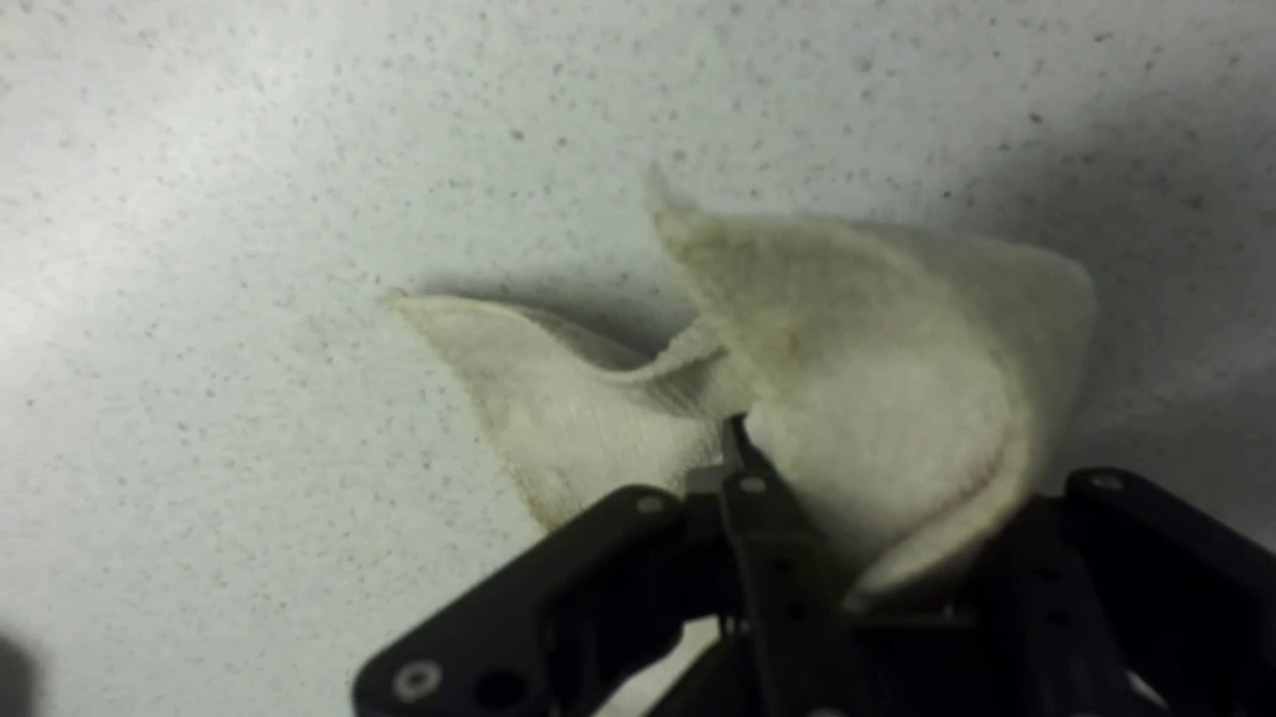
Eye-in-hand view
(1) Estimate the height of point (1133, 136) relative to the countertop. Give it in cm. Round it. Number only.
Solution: 0
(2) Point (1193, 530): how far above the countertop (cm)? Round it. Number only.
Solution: 5
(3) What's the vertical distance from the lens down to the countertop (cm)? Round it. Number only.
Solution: 16
